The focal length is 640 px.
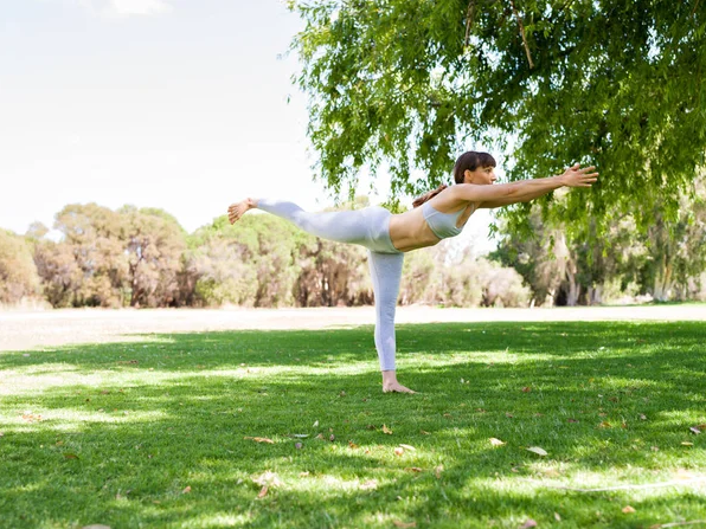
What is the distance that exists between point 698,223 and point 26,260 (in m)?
48.5

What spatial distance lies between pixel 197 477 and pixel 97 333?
17.6 meters

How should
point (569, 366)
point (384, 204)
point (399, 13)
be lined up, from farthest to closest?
point (384, 204), point (399, 13), point (569, 366)

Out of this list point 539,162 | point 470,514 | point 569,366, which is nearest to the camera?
point 470,514

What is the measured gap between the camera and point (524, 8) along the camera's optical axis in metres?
9.38

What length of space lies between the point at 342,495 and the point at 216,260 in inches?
2253

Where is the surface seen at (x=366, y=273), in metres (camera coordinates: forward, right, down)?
(59.22, 1.26, 0.88)

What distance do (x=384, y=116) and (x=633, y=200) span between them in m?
5.81

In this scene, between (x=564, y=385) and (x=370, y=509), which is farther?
(x=564, y=385)

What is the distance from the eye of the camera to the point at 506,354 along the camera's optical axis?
33.5ft

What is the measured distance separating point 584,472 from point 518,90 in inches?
324

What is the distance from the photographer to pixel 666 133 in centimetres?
1164

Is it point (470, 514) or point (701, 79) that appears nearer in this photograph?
point (470, 514)

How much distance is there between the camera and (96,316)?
3575cm

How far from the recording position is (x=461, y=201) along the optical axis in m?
5.21

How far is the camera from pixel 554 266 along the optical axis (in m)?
51.6

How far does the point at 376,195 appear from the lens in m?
14.1

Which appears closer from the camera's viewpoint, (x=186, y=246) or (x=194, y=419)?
(x=194, y=419)

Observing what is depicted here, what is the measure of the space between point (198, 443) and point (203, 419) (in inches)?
34.4

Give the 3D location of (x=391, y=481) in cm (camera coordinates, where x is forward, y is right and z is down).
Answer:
(318, 19, 108)

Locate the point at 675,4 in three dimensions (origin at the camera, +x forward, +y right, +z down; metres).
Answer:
(8.97, 4.52, -3.65)

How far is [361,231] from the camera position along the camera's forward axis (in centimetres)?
552

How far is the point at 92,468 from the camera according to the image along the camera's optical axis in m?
3.52
